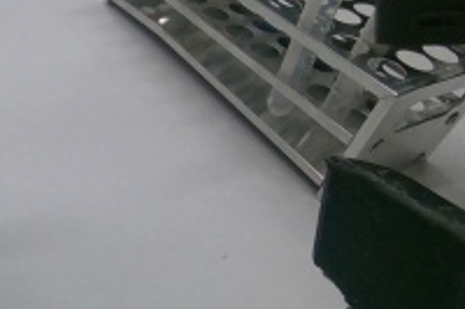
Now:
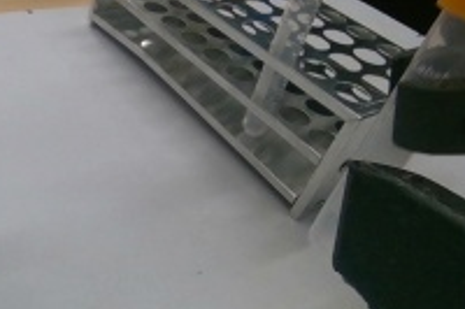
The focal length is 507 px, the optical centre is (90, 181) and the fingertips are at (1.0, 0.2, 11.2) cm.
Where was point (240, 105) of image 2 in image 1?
[265, 83]
